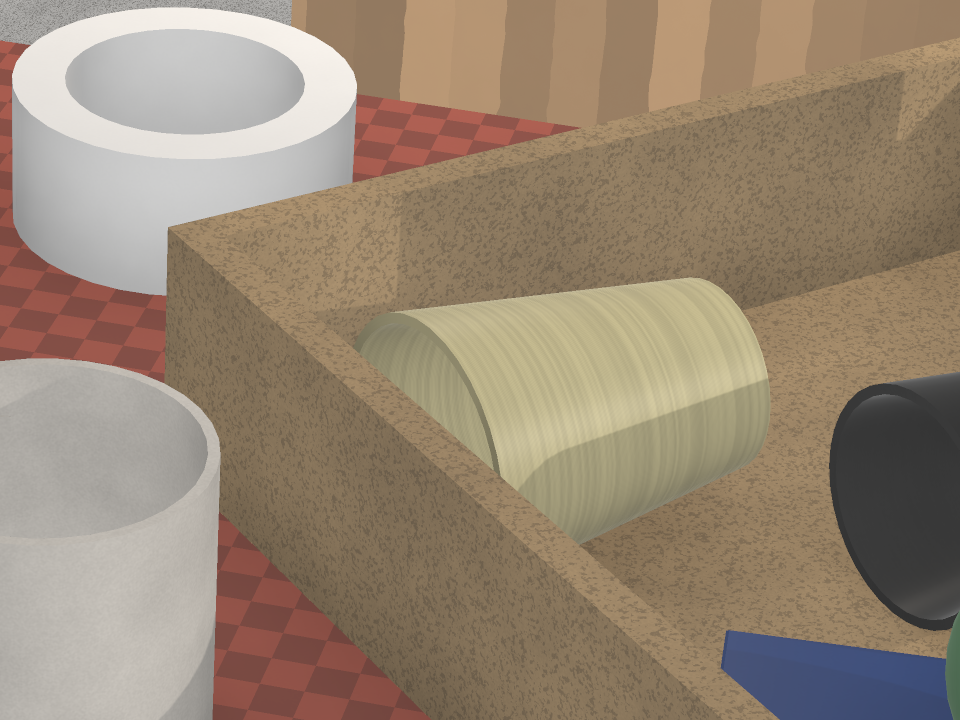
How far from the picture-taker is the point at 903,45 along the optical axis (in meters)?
2.436

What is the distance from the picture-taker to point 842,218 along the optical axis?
1130mm

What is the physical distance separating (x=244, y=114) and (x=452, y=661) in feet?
1.045

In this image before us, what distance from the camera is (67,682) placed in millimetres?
844

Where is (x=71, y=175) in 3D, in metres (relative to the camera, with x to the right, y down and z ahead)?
(-0.126, -0.057, 1.106)

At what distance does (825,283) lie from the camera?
114.0cm

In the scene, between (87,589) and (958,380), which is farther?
(958,380)

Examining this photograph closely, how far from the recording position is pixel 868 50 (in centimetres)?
244.3

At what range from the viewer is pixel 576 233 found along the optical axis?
3.507 feet

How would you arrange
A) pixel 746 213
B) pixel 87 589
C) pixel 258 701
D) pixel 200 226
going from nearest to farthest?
1. pixel 87 589
2. pixel 258 701
3. pixel 200 226
4. pixel 746 213

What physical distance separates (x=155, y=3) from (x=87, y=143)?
2343mm

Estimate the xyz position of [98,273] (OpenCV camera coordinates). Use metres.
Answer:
(-0.119, -0.027, 1.118)

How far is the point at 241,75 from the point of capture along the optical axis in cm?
117.6

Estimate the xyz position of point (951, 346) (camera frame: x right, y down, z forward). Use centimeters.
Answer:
(14.6, -0.4, 111.3)

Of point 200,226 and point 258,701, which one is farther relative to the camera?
point 200,226

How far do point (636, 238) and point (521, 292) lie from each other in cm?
4.2

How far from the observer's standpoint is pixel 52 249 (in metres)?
1.126

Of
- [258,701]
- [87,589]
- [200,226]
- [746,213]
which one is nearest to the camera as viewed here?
[87,589]

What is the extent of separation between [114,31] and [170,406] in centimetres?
30.8

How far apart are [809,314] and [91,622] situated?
0.355m

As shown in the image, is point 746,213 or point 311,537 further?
point 746,213

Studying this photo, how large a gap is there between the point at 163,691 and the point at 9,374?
0.092 metres

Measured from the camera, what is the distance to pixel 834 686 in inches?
35.18
